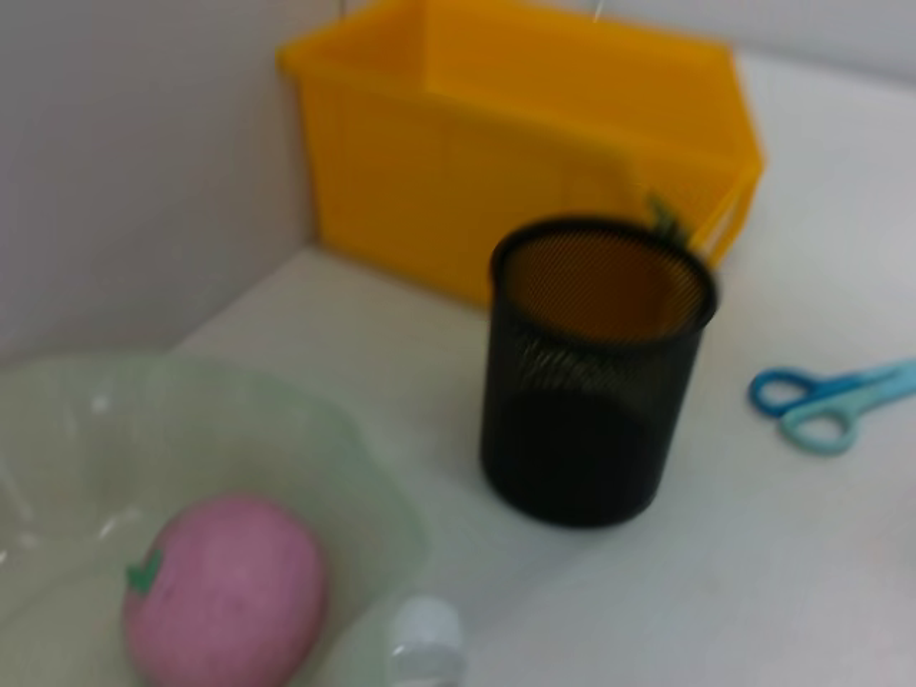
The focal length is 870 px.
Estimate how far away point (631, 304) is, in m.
0.37
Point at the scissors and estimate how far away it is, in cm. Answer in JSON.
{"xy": [837, 400], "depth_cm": 41.1}
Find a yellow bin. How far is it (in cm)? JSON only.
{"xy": [465, 120], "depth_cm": 39.7}
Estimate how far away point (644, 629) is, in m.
0.32
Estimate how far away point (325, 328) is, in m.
0.45
